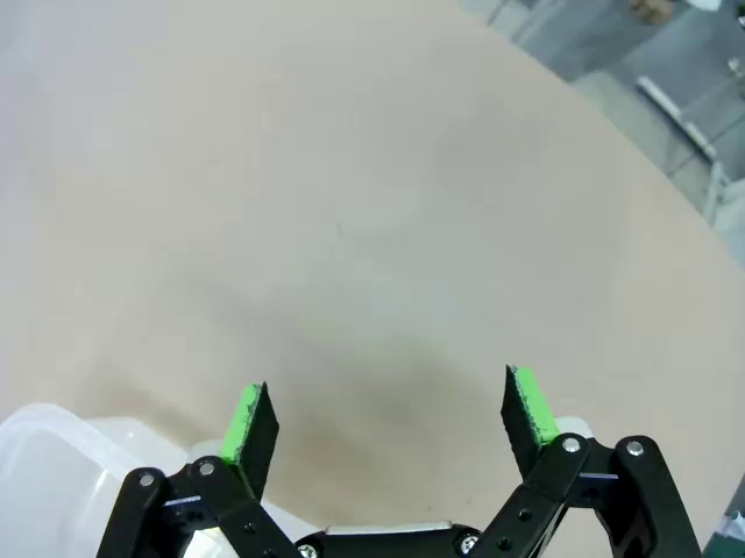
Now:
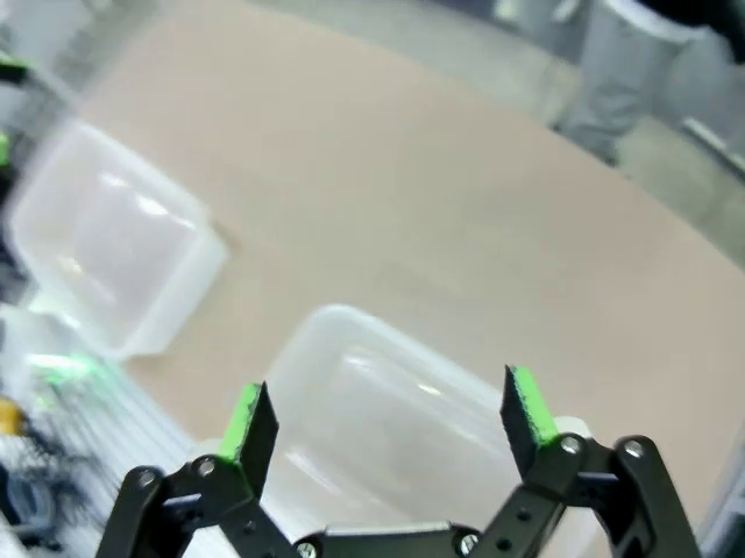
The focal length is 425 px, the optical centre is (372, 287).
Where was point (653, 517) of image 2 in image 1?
on the gripper
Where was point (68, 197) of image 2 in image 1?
out of view
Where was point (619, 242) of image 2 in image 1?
[628, 247]
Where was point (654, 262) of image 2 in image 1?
[673, 282]
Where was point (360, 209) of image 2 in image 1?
[165, 166]
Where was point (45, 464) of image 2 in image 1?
out of view
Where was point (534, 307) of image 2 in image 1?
[481, 365]
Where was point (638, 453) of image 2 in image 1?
on the gripper
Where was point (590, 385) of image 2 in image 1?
hidden
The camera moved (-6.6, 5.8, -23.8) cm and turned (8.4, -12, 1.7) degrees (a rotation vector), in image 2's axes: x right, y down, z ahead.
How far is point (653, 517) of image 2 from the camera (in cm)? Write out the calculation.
Same point in image 1: it moves with the camera, so can't triangulate
Depth ≈ 6.6 cm
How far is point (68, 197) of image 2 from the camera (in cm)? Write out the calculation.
Same point in image 1: out of view, so can't triangulate
Depth ≈ 57.7 cm
